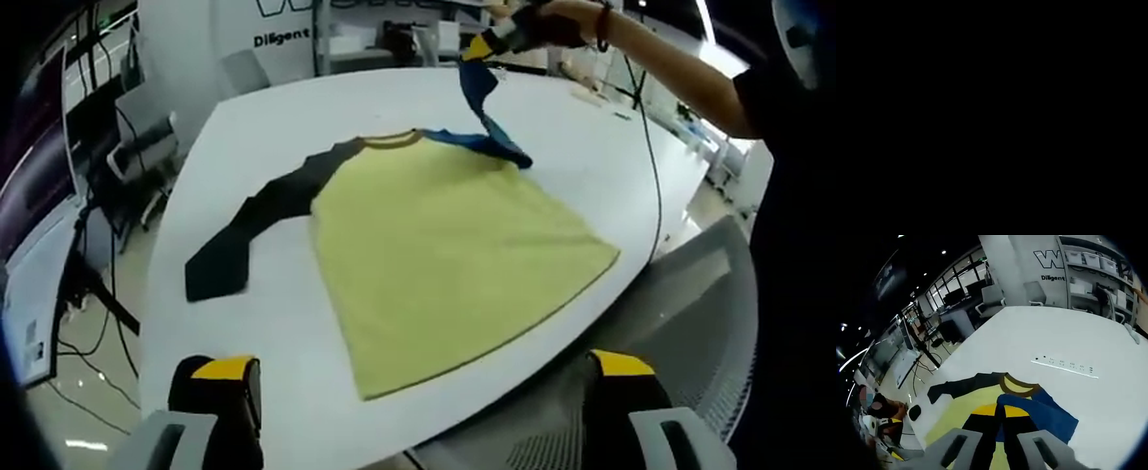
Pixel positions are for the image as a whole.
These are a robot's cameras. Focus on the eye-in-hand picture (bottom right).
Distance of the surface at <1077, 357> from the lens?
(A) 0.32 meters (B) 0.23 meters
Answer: A
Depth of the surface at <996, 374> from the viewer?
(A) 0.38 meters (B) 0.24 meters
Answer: A
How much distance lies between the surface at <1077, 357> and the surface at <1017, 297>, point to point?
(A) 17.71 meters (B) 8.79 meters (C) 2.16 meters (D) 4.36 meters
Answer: C
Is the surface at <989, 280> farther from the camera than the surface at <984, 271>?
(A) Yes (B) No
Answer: B
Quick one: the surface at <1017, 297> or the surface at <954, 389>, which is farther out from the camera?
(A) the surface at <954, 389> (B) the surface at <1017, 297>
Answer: B
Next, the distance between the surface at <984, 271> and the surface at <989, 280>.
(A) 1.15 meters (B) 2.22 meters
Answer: A
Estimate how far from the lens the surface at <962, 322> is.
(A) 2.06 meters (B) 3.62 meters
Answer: A
